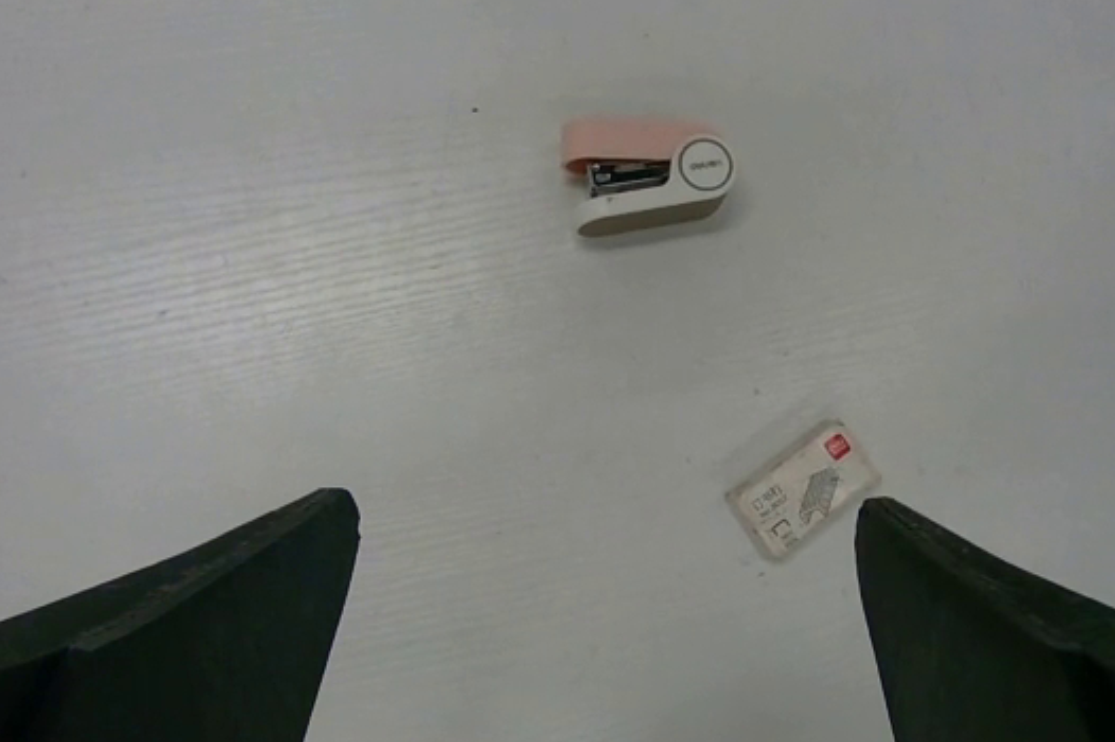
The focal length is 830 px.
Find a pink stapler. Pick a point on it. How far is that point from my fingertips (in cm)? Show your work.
Where the fingertips would meet: at (601, 509), depth: about 14.9 cm
Pink stapler: at (651, 170), depth: about 31.9 cm
Forward = object depth - fingertip depth = 31.9 - 14.9 = 17.0 cm
Right of the fingertips: about 1.3 cm
Down from the fingertips: about -11.1 cm
Distance = sqrt(forward^2 + right^2 + down^2) = sqrt(17.0^2 + 1.3^2 + (-11.1)^2) = 20.3 cm
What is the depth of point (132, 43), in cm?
31.7
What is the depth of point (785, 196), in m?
0.345
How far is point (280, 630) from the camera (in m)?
0.119
